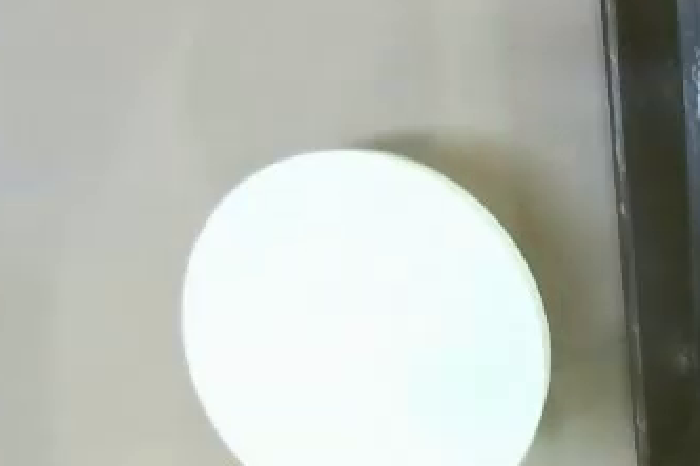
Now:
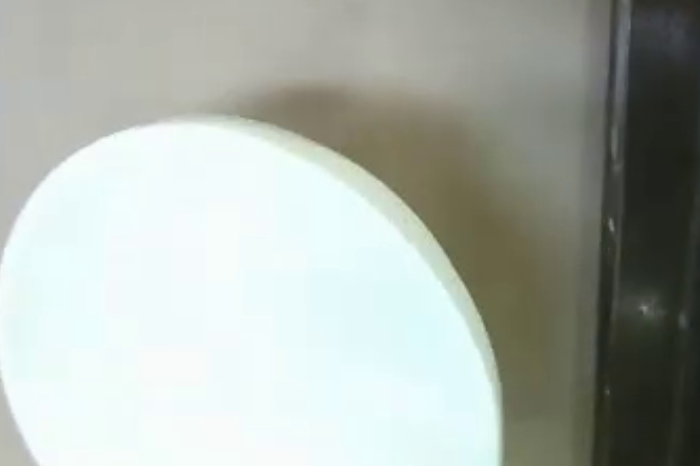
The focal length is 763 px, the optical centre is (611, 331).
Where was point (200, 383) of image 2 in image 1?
[342, 341]
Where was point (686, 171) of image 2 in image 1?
[678, 165]
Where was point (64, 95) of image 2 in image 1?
[207, 154]
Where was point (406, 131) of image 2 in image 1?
[477, 159]
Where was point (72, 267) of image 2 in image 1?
[242, 266]
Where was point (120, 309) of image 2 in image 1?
[281, 293]
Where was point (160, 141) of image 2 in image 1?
[311, 170]
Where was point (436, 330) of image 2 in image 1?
[509, 279]
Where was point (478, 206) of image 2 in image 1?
[534, 208]
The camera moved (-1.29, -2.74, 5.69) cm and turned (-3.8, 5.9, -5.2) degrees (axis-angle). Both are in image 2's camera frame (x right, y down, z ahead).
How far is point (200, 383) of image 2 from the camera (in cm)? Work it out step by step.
Match in image 1: (342, 341)
Lens distortion: too large to triangulate
Depth by eye ≈ 13.1 cm
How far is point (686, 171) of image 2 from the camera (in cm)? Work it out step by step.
Match in image 1: (678, 165)
Lens distortion: small
Without the rotation = (678, 165) rotated by (3.8, -5.9, 5.2) degrees = (617, 115)
Shift in x = 617 − 686 = -69 px
Pixels from centre = 617 − 611 = 6 px
Depth = (focal length × move right − pixels from centre × move ahead) / shift = (763 × (-1.29) − 6 × 5.69) / (-69) = (-984.27 − 34.14) / (-69) = -1018.41 / (-69) = 14.8 cm
